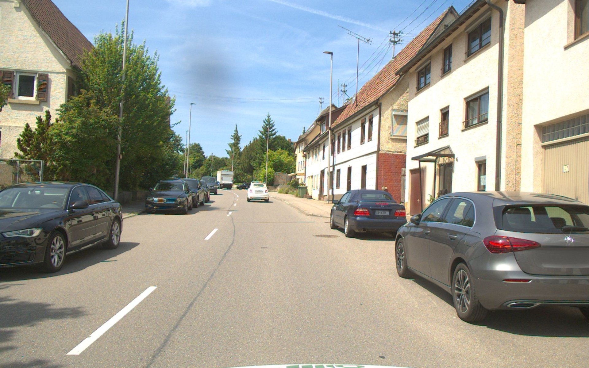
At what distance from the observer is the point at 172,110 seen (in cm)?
2614

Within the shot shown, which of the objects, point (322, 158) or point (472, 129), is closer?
point (472, 129)

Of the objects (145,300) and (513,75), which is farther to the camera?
(513,75)

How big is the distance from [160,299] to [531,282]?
4.41m

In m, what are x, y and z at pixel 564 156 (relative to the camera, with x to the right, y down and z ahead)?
(6.31, -0.56, 11.77)

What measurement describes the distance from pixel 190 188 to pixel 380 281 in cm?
1912

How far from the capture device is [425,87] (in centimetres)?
2154

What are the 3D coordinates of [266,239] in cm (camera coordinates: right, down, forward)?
(-91, 153, 1351)

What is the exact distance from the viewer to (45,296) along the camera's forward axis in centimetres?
656

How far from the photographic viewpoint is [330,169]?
36.0 meters

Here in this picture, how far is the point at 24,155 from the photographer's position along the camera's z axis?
21.1 meters

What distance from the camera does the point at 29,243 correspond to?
7439mm

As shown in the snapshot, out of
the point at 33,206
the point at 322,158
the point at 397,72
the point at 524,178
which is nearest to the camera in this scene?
the point at 33,206

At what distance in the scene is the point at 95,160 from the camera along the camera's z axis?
21.3 metres

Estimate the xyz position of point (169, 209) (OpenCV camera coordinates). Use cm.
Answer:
(-576, 123, 2205)

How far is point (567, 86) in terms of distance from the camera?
1135 cm

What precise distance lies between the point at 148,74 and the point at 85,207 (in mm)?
17343

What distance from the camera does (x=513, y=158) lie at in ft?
46.9

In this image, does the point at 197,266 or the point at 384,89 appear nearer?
the point at 197,266

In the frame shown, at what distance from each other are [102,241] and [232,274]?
12.1 feet

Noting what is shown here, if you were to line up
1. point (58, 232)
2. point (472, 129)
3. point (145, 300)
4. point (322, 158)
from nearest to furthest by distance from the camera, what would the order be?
point (145, 300) → point (58, 232) → point (472, 129) → point (322, 158)

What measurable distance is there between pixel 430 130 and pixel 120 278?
51.9 feet

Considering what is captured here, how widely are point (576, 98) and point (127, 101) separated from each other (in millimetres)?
20962
